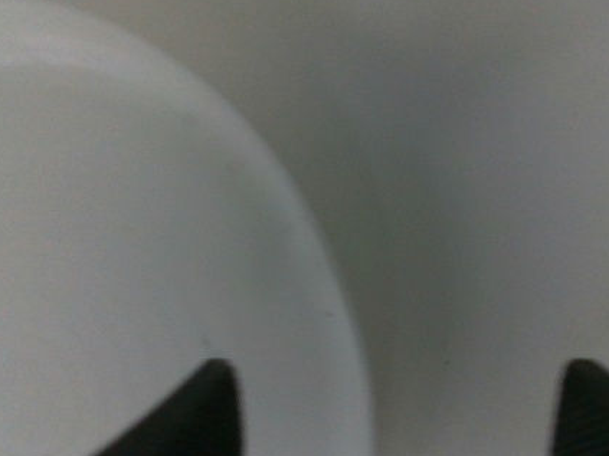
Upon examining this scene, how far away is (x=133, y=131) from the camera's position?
15.8 cm

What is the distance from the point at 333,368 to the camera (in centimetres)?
14.3

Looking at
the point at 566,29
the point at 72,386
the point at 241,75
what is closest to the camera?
the point at 566,29

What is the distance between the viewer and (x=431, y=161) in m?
0.137

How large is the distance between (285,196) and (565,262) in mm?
61

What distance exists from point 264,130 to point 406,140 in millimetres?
32

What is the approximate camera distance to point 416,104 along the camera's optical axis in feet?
0.449

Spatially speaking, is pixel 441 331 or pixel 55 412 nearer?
pixel 441 331

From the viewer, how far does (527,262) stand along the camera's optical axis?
0.131 m

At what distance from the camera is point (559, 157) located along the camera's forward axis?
0.129 meters

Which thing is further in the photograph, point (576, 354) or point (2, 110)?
point (2, 110)

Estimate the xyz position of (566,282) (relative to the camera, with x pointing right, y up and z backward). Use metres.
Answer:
(0.054, -0.011, -0.130)

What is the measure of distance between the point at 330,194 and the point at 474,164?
0.032m

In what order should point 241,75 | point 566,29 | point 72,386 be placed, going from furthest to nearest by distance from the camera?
point 72,386
point 241,75
point 566,29

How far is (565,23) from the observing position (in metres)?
0.127

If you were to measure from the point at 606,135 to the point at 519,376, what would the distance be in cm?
5.2

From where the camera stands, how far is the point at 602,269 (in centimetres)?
12.7

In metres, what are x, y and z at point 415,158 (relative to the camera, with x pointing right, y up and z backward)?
(0.024, 0.015, -0.138)

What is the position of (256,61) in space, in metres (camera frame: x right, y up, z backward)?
(-0.010, 0.037, -0.147)

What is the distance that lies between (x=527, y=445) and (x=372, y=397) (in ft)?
0.113

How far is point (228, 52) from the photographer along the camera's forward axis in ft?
0.487

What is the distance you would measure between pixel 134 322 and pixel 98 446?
0.033 meters

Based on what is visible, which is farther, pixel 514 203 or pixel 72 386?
pixel 72 386
